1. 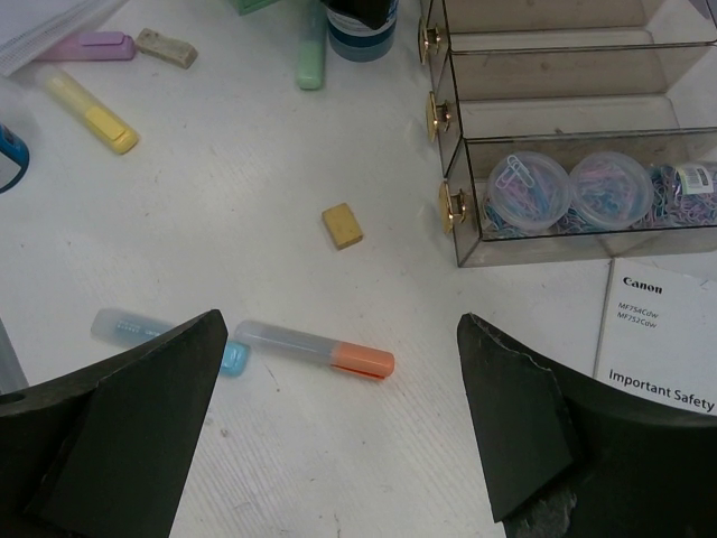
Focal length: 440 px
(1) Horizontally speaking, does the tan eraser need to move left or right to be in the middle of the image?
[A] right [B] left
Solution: [A]
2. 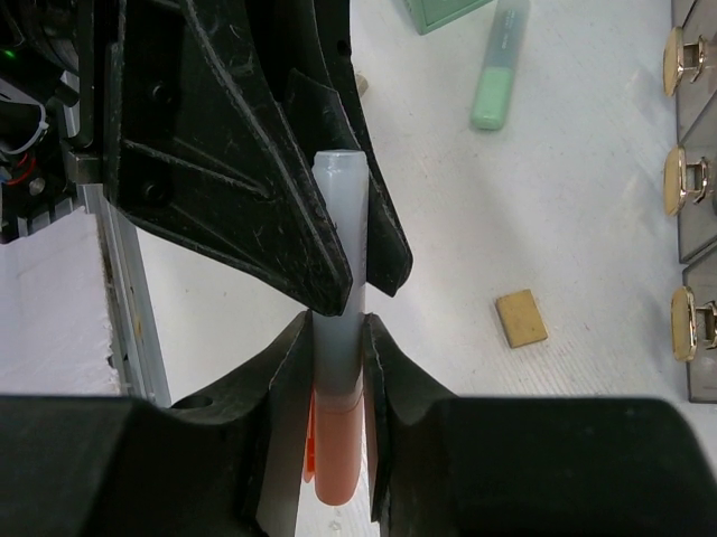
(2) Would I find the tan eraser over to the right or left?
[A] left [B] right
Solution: [B]
